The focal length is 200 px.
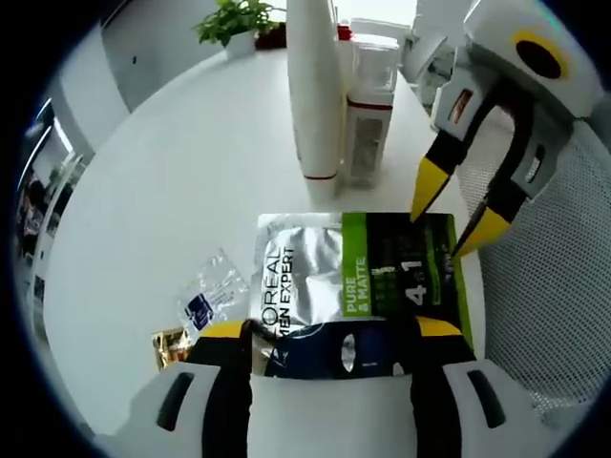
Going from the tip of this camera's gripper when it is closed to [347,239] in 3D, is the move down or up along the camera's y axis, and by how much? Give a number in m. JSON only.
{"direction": "up", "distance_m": 0.048}

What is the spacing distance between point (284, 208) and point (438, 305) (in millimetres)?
140

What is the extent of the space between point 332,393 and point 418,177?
0.490ft

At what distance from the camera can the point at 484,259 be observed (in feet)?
0.463

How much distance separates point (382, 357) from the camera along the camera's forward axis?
10.7 cm

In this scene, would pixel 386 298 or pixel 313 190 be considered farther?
pixel 313 190

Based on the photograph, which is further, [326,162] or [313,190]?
[313,190]

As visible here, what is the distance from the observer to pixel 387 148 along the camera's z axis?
19.9 cm

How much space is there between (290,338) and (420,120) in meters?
0.302

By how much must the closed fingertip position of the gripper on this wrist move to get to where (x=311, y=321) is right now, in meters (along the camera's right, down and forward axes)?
(-0.005, 0.004, -0.004)

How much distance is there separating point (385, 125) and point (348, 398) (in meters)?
0.176

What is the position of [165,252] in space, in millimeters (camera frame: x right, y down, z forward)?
(-150, 16, 148)

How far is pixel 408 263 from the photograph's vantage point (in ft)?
0.438

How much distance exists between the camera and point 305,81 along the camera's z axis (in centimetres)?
7.3

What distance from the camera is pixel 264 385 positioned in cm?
10.3

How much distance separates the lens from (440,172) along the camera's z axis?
10.6 centimetres

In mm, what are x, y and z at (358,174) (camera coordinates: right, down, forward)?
(27, -47, 151)

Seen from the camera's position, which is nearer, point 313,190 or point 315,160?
point 315,160

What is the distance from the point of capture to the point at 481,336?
0.108m

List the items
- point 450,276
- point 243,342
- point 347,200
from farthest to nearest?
1. point 347,200
2. point 450,276
3. point 243,342

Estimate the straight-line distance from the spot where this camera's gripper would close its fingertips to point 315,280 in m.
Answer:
0.022

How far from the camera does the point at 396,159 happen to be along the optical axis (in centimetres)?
19.0

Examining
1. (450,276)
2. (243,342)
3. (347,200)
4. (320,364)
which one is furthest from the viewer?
(347,200)

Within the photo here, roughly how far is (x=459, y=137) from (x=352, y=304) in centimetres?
12.4

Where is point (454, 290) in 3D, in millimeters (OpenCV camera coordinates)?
(96, 41, 123)

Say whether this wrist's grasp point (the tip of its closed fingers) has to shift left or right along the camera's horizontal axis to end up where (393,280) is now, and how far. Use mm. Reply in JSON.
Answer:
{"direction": "right", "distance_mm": 50}

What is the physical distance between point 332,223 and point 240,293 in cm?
8.5
